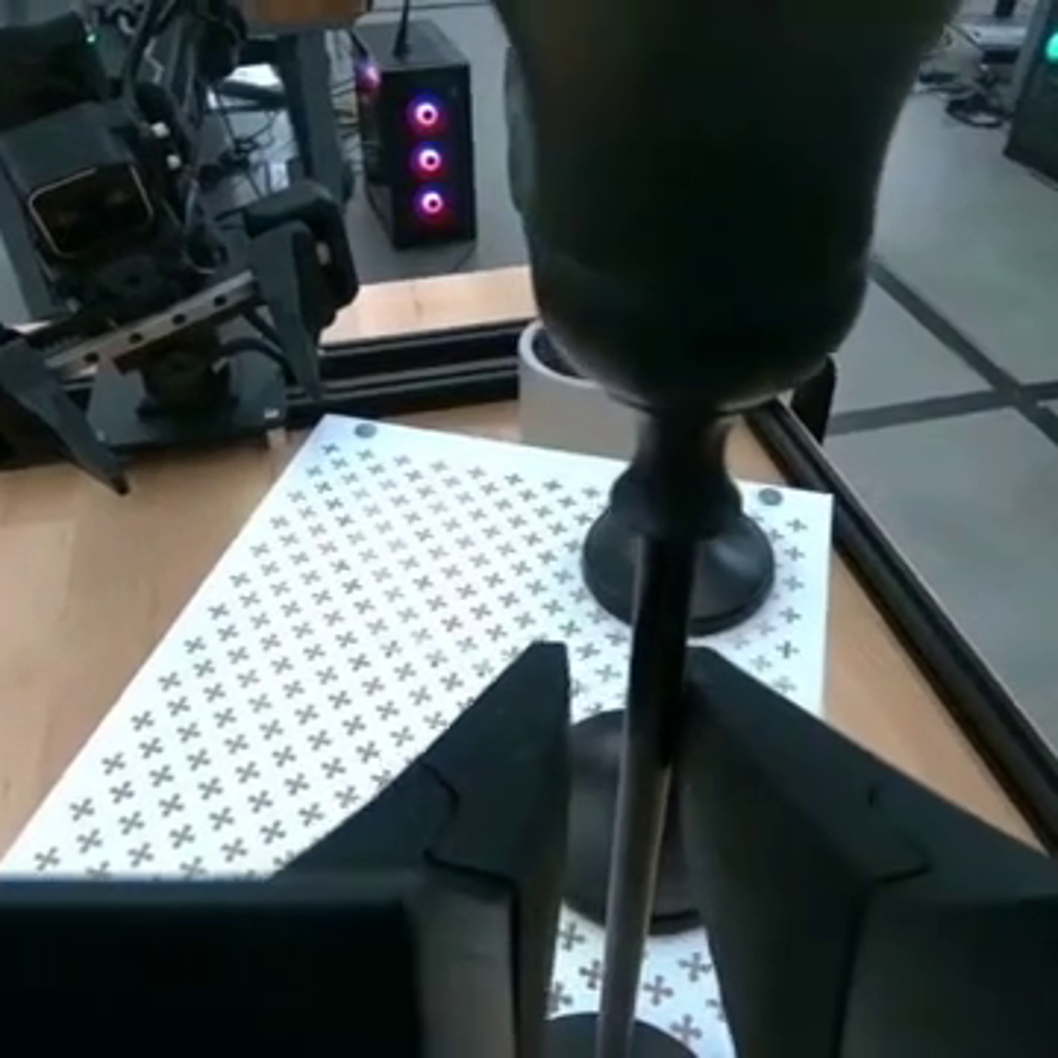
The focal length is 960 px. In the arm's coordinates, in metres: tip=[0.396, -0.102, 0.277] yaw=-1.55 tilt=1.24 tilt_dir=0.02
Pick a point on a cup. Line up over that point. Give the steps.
Cup: pixel (706, 177)
Spot straight below the gripper: (632, 687)
Offset right in the picture ≈ 0.002 m
Offset up in the picture ≈ -0.002 m
Picture right, in the arm's axes = (cos(yaw), sin(yaw)) = (cos(-1.55), sin(-1.55)) = (0.021, -1.000)
Picture up, in the arm's axes = (-sin(yaw), cos(yaw)) = (1.000, 0.021)
Move = offset right × picture right + offset up × picture up = 0.002 × (0.021, -1.000) + (-0.002) × (1.000, 0.021) = (-0.002, -0.002) m
Target = tip + move = (0.396, -0.102) + (-0.002, -0.002) = (0.394, -0.104) m
Length of the move = √((-0.002)² + (-0.002)²) = 0.003 m
Lined up already (within 0.02 m)? 0.003 < 0.02, so yes
